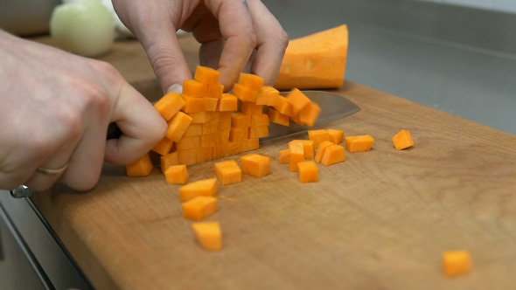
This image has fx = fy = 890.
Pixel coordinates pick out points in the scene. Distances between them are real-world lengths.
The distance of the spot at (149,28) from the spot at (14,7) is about 0.317 meters.
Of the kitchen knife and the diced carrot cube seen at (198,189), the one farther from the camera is the kitchen knife.
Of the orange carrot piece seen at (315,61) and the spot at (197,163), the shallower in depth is the spot at (197,163).
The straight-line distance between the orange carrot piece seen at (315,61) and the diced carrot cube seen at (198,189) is 0.255 meters.
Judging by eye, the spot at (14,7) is 0.970 meters from the camera.
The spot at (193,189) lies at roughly 0.612 meters from the camera.
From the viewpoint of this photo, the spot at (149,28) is 0.715 meters away.
